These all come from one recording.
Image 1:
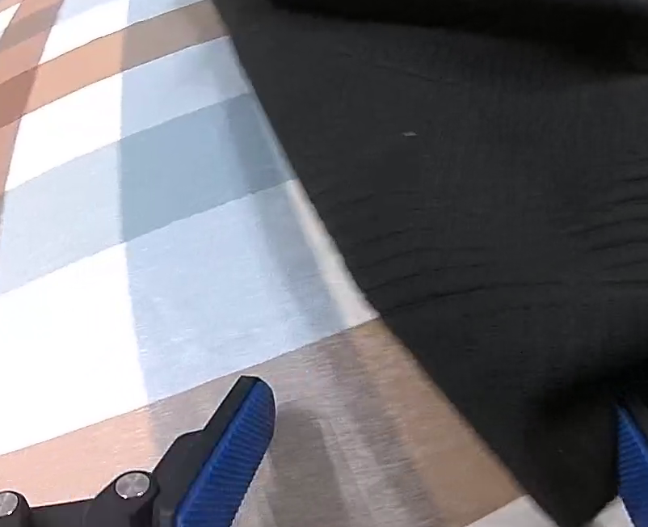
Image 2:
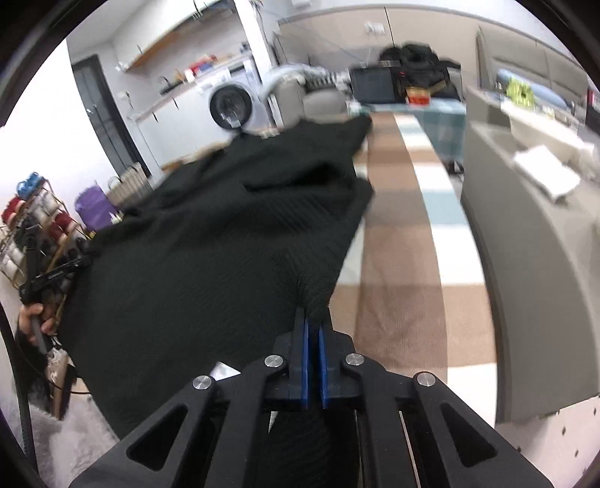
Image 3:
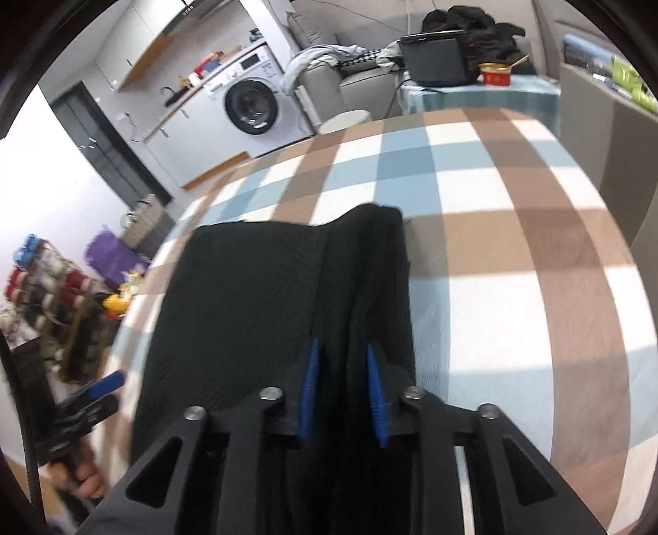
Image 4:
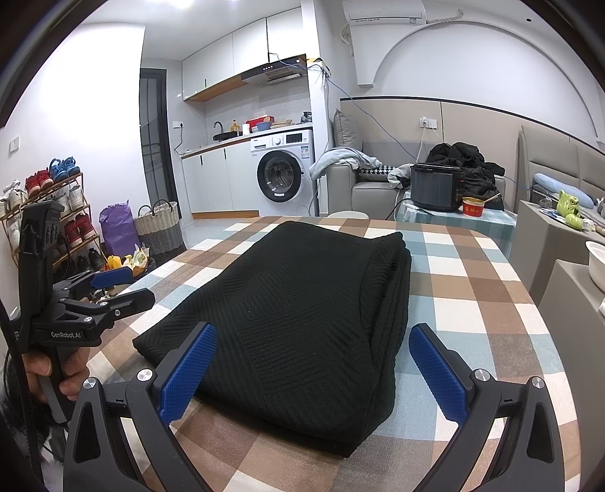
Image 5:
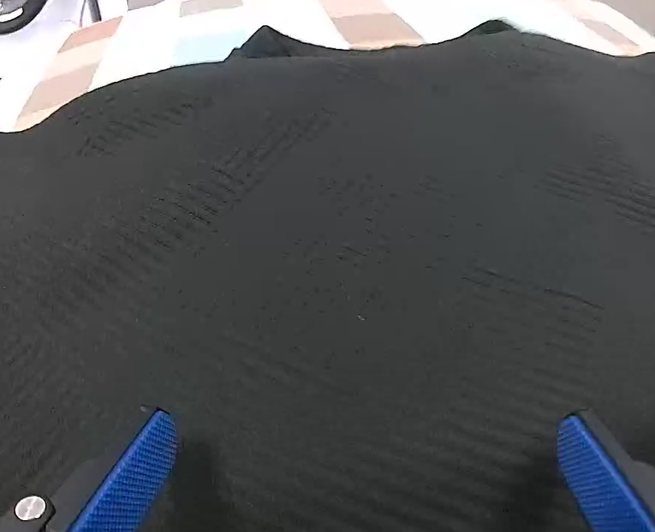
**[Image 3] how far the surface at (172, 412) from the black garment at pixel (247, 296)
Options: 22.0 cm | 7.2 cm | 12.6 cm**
12.6 cm

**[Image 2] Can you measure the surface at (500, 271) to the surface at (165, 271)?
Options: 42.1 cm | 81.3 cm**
42.1 cm

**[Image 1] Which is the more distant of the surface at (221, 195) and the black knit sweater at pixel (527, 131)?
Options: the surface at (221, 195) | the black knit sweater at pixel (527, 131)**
the surface at (221, 195)

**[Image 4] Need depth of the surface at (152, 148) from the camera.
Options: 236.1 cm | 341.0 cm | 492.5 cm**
236.1 cm

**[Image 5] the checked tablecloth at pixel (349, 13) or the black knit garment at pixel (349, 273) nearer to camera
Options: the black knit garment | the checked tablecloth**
the black knit garment

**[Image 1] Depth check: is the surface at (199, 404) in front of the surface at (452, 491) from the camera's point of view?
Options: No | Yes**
No

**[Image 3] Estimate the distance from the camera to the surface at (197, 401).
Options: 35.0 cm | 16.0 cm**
16.0 cm

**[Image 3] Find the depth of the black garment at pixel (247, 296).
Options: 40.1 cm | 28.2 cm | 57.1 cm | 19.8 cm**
19.8 cm

